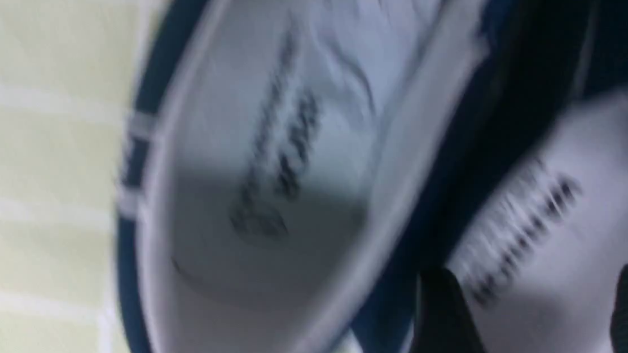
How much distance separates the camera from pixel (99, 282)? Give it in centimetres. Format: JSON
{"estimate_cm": 18.9}
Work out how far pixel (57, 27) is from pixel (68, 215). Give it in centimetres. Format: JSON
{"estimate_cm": 6.2}
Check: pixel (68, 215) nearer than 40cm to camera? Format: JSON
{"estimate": true}
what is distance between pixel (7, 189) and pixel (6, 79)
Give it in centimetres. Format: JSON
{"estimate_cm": 3.7}
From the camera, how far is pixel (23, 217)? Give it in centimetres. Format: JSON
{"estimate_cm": 18.0}
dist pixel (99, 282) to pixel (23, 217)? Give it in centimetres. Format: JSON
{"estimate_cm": 3.4}
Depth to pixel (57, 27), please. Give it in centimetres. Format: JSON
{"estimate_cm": 16.1}
